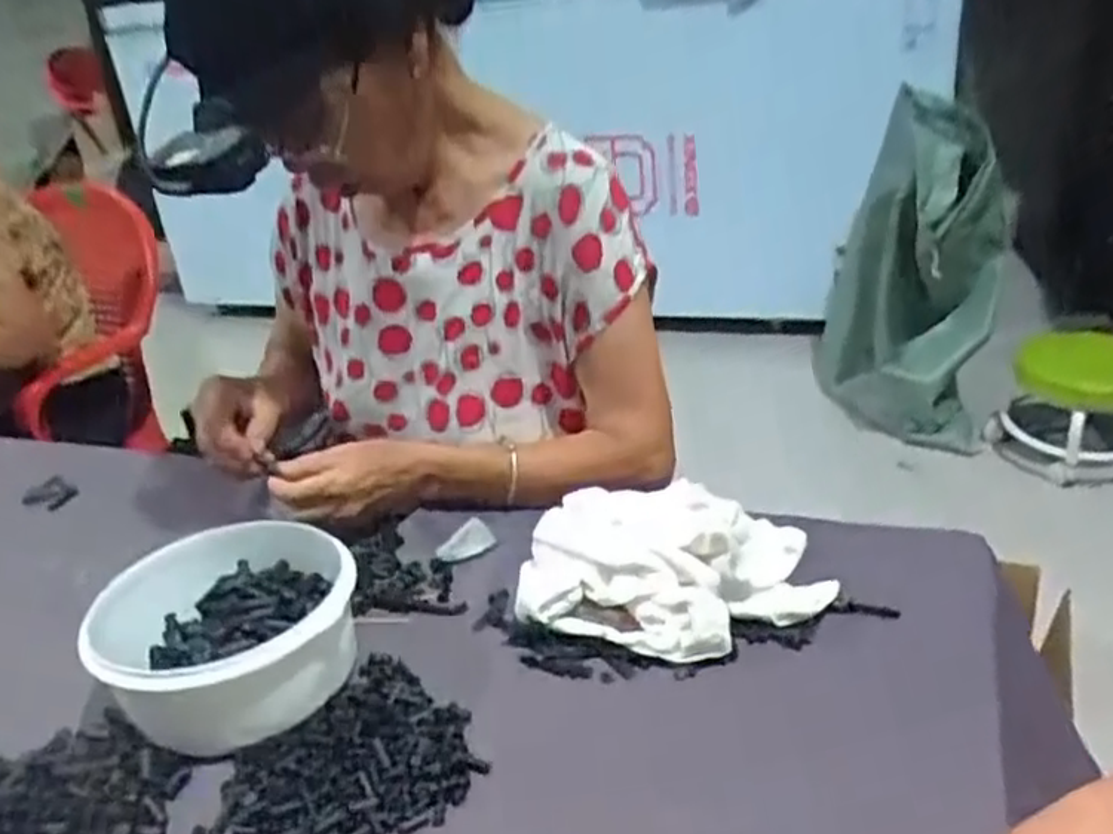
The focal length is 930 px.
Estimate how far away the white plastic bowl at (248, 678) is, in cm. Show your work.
Edges: (76, 638), (357, 638)
Actual size ~ 18.6 cm
Size in pixels = 357 - 76 = 281 px
Depth = focal length * actual size / size in pixels = 930 * 18.6 / 281 = 61.6 cm
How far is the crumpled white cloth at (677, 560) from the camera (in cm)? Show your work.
Edges: (538, 520), (836, 600)
Actual size ~ 21.7 cm
Size in pixels = sqrt((836 - 538)**2 + (600 - 520)**2) = 309 px
Depth = focal length * actual size / size in pixels = 930 * 21.7 / 309 = 65.3 cm
